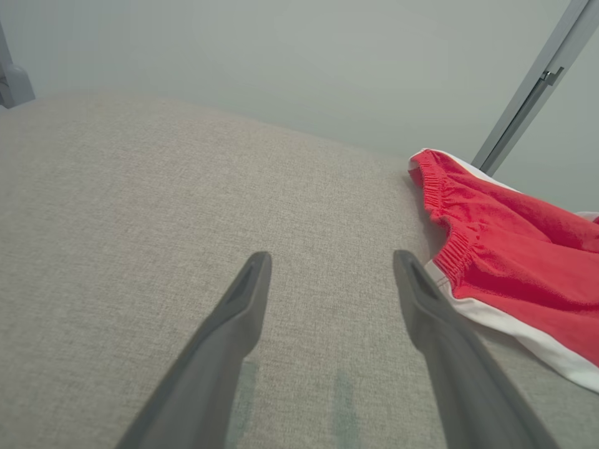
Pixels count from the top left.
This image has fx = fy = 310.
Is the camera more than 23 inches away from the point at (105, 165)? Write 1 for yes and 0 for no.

0

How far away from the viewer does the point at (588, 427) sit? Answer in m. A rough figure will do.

It's about 0.15 meters away.

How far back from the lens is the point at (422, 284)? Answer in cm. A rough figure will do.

Roughly 9 centimeters from the viewpoint.

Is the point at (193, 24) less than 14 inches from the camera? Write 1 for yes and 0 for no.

0

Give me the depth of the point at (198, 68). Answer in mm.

596 millimeters from the camera.

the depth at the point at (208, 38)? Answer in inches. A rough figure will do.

It's roughly 22 inches from the lens.

